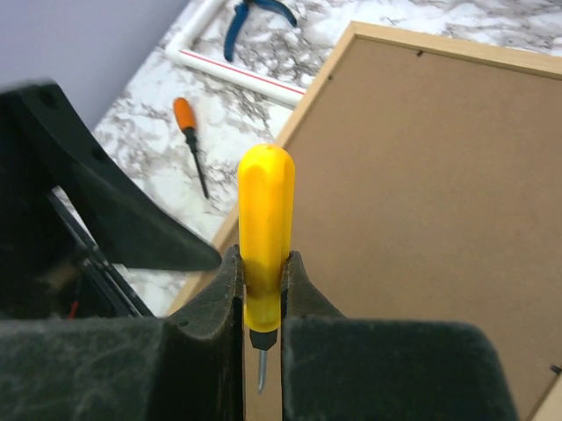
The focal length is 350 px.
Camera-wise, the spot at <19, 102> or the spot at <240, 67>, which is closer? the spot at <19, 102>
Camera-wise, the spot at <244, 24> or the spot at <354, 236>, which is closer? the spot at <354, 236>
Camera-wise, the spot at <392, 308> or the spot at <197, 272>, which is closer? the spot at <197, 272>
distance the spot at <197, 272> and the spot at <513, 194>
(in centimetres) around 25.7 cm
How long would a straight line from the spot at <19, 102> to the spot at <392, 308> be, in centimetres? around 28.8 cm
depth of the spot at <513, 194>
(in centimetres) around 27.7 cm
